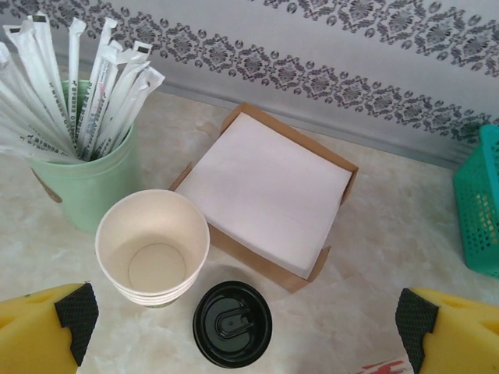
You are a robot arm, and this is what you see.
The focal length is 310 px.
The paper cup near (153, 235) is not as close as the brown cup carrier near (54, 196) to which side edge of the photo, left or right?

Left.

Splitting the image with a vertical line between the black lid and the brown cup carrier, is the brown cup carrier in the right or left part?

Left.

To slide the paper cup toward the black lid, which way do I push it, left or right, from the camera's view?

Right.

